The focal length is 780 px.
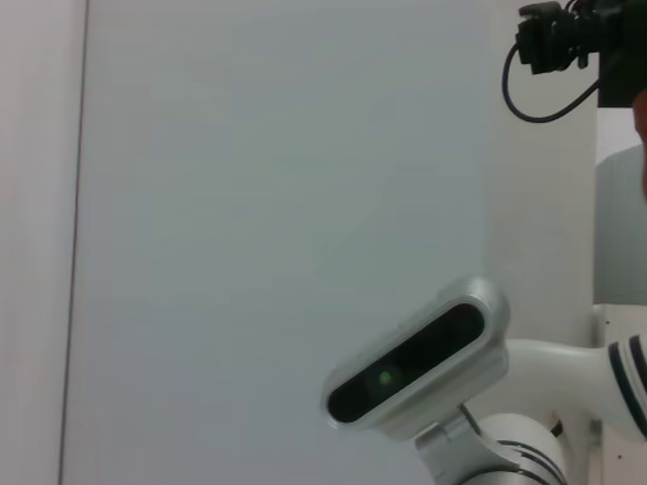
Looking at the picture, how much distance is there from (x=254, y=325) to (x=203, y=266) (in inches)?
3.07

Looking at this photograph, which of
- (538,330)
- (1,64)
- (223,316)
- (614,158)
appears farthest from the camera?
(614,158)

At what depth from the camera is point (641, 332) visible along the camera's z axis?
5.657 ft

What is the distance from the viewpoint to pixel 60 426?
75.4 cm

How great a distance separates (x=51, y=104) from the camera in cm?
73.5

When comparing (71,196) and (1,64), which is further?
(71,196)

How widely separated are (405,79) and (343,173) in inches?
4.27

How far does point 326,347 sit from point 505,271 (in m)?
1.164

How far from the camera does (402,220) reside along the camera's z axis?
2.464ft

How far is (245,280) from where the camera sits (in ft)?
2.492

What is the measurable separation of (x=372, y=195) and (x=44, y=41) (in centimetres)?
33.4

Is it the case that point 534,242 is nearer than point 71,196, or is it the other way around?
point 71,196

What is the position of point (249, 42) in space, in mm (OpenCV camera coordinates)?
(-74, -200, 788)

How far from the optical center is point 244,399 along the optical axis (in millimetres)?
744

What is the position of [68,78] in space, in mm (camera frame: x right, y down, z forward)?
(-249, -160, 769)

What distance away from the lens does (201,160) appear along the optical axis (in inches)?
30.68

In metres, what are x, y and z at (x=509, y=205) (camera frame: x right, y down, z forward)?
(0.436, -0.087, 1.853)

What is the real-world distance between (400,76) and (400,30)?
46 millimetres

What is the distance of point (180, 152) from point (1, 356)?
261 millimetres

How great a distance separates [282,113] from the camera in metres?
0.776

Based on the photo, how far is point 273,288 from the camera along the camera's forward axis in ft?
2.479

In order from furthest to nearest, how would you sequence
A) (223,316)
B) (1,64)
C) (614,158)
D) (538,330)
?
(614,158) > (538,330) > (223,316) > (1,64)

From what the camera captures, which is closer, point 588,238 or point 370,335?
point 370,335
